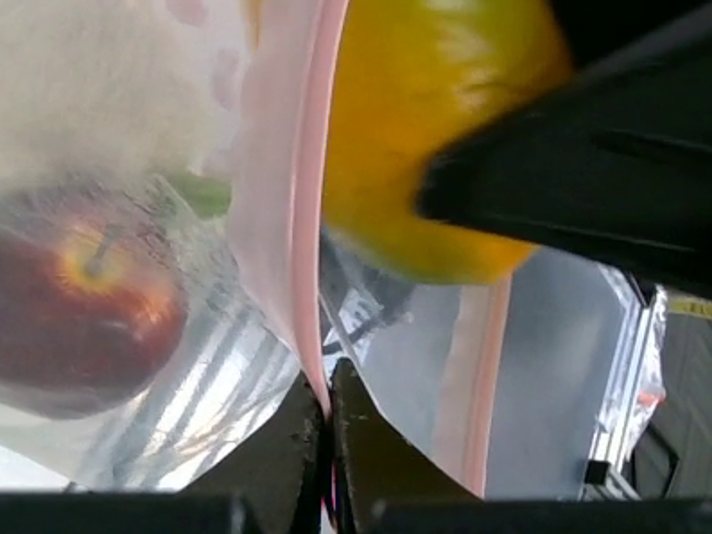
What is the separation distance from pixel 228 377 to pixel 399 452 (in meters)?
0.37

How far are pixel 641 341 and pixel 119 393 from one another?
757mm

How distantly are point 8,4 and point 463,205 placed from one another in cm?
34.1

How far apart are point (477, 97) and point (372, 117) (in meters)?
0.02

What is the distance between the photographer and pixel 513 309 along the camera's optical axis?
72.2 cm

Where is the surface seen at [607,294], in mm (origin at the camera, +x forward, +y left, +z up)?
(884, -313, -35)

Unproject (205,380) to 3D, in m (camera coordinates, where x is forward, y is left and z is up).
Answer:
(0.444, 0.097, -0.073)

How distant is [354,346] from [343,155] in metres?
0.41

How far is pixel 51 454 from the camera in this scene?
1.221ft

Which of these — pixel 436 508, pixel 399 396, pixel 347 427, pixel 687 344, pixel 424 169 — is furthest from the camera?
pixel 687 344

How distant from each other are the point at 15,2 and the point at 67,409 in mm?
225

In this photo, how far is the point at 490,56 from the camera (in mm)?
145

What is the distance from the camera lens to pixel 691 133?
0.13 m

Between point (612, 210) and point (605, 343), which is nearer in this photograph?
point (612, 210)

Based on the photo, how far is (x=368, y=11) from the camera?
0.14m

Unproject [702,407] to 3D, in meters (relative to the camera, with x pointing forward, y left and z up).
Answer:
(3.509, -1.725, -0.704)

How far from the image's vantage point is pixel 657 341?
104.9 cm

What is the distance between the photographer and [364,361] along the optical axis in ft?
1.82

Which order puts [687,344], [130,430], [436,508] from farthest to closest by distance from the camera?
1. [687,344]
2. [130,430]
3. [436,508]

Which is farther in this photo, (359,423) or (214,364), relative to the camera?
(214,364)

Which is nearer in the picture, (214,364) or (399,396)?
(214,364)

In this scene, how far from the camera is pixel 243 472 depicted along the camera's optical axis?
8.8cm

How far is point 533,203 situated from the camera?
138mm
